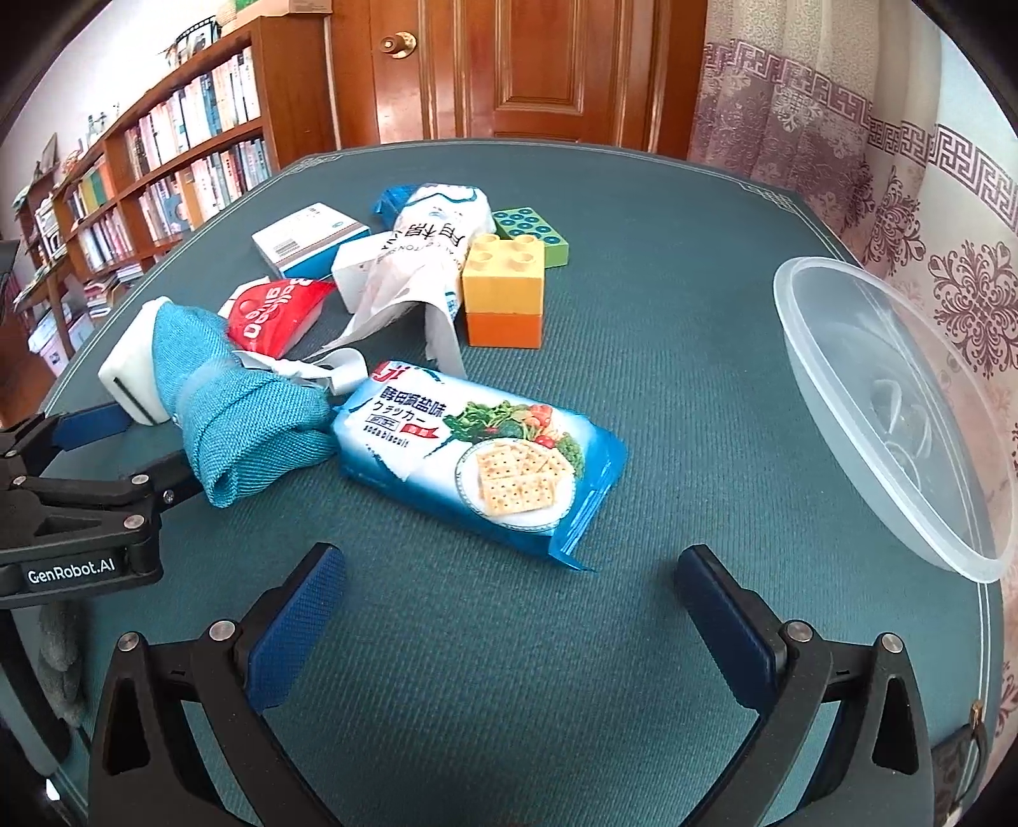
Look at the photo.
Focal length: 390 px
| distance from the green studded brick seen at 514,222 to the small white box seen at 298,245 (centimeters) | 14.1 |
| nearest pick (the green studded brick, the blue packet seen at 521,472) | blue packet |
| estimated width of the blue packet seen at 521,472 (centimeters) | 4.4 |
| the small white box seen at 298,245 depth from viewpoint (centimeters) | 20.8 |
